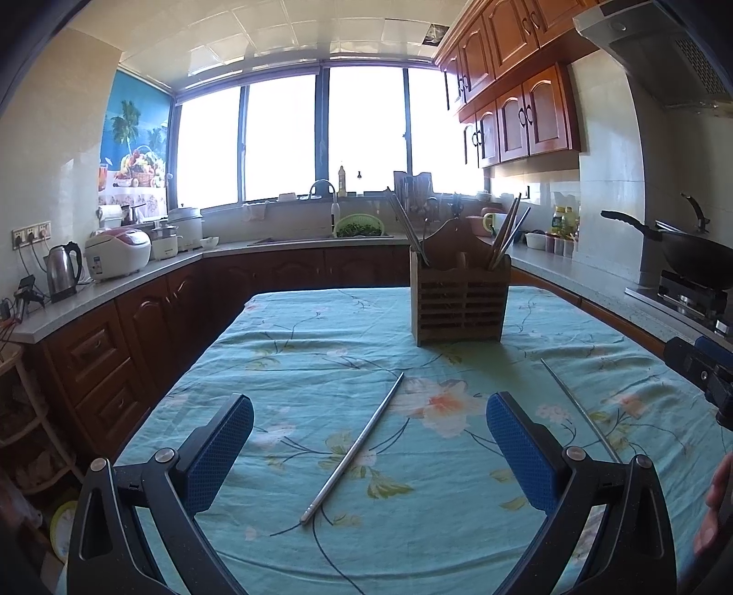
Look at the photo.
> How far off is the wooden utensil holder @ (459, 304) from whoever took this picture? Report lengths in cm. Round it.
43
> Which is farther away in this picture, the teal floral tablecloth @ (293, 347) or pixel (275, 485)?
teal floral tablecloth @ (293, 347)
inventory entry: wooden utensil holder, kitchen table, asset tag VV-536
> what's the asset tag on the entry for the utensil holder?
VV-536
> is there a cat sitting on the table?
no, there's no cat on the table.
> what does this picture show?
it shows a gripper over a cloth-covered kitchen table with a pair of thin sticks and a wooden utensil holder on it.
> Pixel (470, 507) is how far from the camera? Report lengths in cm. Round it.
17
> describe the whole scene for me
a gripper with two blue-padded jaws reaches over a table covered in a light blue flowered cloth, where two thin sticks lie near a wooden holder full of utensils. around it is a kitchen with reddish-brown cabinets, bright windows and a counter with a kettle and other appliances. a dark wok sits on the stove at the right.
